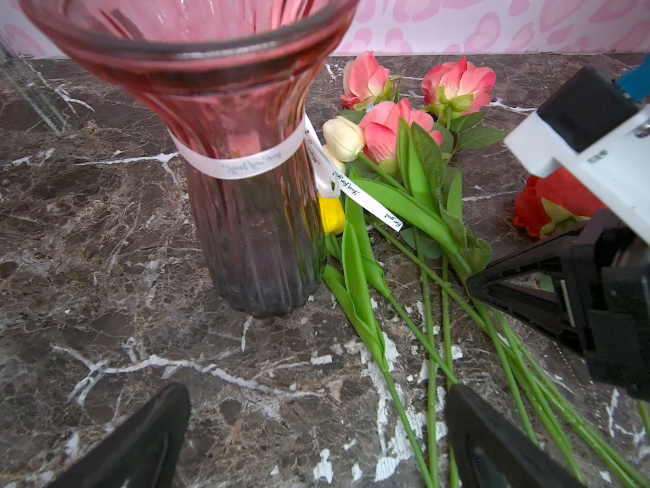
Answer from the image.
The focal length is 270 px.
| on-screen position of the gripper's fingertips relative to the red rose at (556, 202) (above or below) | Below. |
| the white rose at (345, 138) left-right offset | Right: 2.7cm. |
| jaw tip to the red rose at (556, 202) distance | 29.9cm. |
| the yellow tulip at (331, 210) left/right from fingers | Right: 1.5cm. |
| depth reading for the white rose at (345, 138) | 25.7cm. |
